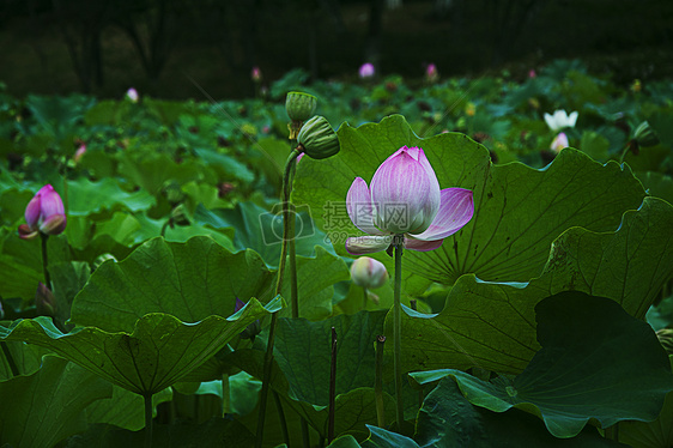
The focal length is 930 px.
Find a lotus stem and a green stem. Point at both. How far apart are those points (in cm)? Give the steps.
Lotus stem: pixel (332, 388), depth ≈ 129.8 cm
Green stem: pixel (398, 328), depth ≈ 126.7 cm
Gap across the image ≈ 12.5 cm
Depth gap = 129.8 − 126.7 = 3.1 cm
Total distance = √(gap across the image² + depth gap²) = √(12.5² + 3.1²) = 12.9 cm
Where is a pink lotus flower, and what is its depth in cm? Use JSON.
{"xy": [405, 205], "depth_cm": 124.3}
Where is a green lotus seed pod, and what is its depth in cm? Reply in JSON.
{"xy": [319, 138], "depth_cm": 137.9}
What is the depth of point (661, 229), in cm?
129.3
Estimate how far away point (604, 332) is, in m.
1.295
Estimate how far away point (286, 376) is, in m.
1.442
